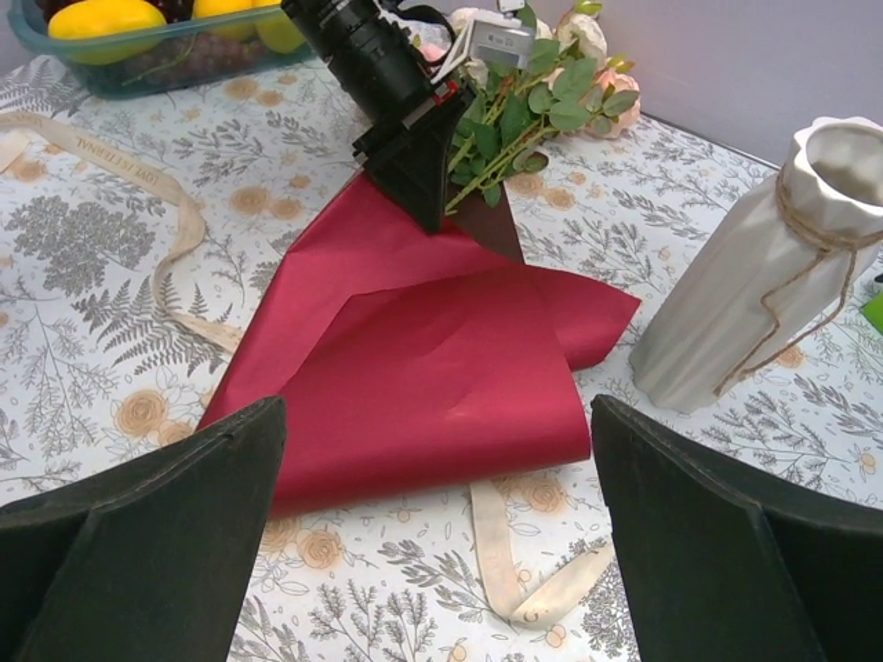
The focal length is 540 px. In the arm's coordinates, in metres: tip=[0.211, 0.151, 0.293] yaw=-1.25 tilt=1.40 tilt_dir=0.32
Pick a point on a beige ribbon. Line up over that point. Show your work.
Beige ribbon: at (547, 606)
Where the gripper would land: (432, 560)
Error right in the image ~ 0.078 m
Error up in the image ~ -0.031 m
Image right, in the arm's axes = (cos(yaw), sin(yaw)) = (cos(-1.25), sin(-1.25)) = (0.315, -0.949)
Image up, in the arm's axes = (-sin(yaw), cos(yaw)) = (0.949, 0.315)
Move = error right * image right + error up * image up = 0.078 * (0.315, -0.949) + (-0.031) * (0.949, 0.315) = (-0.005, -0.084) m
New position = tip + move = (0.211, 0.151) + (-0.005, -0.084) = (0.206, 0.067) m
Length of the move = sqrt((-0.005)**2 + (-0.084)**2) = 0.084 m
Lined up to begin with (within 0.02 m)? 0.084 >= 0.02, so no
